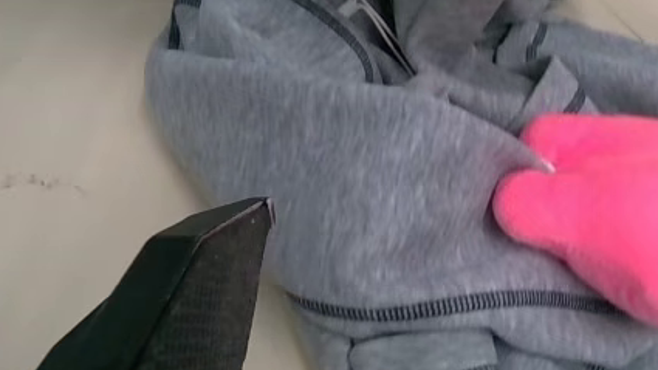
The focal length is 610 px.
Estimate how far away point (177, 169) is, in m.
0.281
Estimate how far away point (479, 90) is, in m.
0.301
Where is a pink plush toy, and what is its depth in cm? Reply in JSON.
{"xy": [609, 211], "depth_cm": 21.7}
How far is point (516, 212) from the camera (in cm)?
22.6
